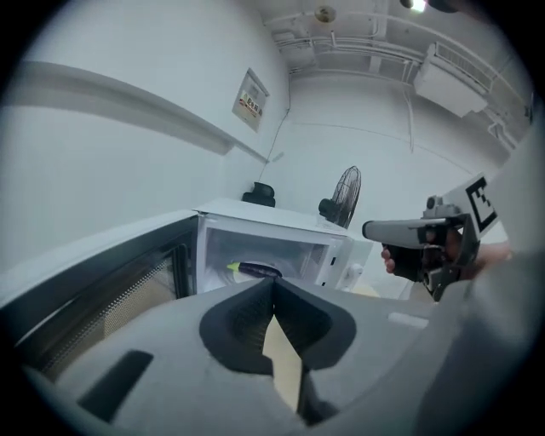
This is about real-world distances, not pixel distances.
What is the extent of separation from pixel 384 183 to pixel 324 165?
2.654 feet

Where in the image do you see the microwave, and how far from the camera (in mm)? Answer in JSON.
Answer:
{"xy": [273, 220], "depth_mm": 278}

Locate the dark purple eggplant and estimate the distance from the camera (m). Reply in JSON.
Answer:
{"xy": [255, 269], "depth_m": 0.351}

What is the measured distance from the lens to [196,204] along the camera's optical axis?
3.529ft

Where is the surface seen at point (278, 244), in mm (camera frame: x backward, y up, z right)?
(-545, -122, 22)

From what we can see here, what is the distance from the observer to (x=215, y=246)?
464mm

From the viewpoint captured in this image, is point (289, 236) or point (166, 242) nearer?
point (166, 242)

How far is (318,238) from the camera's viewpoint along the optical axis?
0.29m

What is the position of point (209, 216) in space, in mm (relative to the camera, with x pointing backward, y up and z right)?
(-234, 0, -122)

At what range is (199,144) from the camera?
90.6 cm

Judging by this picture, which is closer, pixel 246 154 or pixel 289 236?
pixel 289 236

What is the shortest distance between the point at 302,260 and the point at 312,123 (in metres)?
1.91

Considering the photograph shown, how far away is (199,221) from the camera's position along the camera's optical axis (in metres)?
0.23

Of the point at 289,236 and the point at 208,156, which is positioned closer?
the point at 289,236

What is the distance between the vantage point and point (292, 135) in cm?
167.7

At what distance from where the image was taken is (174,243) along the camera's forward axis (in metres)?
0.17

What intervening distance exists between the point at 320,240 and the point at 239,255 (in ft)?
1.04

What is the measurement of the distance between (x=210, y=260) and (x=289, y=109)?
2248 millimetres

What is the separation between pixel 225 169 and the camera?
46.58 inches
